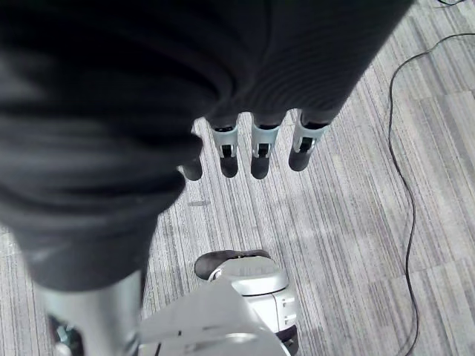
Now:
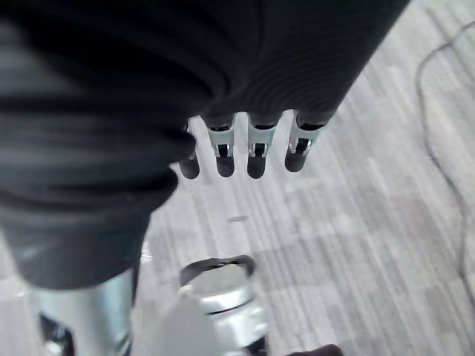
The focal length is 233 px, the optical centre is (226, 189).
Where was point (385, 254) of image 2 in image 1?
[337, 248]
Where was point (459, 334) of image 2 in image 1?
[398, 331]
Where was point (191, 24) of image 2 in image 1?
on the gripper
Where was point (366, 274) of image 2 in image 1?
[316, 265]
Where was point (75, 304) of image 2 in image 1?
on the gripper
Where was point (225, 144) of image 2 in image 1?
on the gripper
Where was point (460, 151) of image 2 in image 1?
[420, 158]
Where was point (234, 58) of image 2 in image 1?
on the gripper
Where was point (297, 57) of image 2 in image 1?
on the gripper
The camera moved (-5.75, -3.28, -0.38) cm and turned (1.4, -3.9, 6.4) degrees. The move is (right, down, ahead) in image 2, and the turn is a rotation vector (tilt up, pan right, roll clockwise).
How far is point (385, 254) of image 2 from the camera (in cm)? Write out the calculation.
In image 1: (337, 248)
Lens distortion: small
With the camera's turn undone = (337, 248) rotated by (-1.4, 3.9, -6.4) degrees = (364, 242)
Parallax in x = 364 - 385 = -21 px
Pixels from centre = 364 - 226 = 138 px
Depth = (focal length × move right - pixels from centre × move ahead) / parallax = (233 × (-5.75) - 138 × (-0.38)) / (-21) = (-1339.75 - (-52.44)) / (-21) = -1287.31 / (-21) = 61.3 cm
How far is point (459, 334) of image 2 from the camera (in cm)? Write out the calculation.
In image 1: (398, 331)
Lens distortion: too large to triangulate
Depth by eye ≈ 56.9 cm
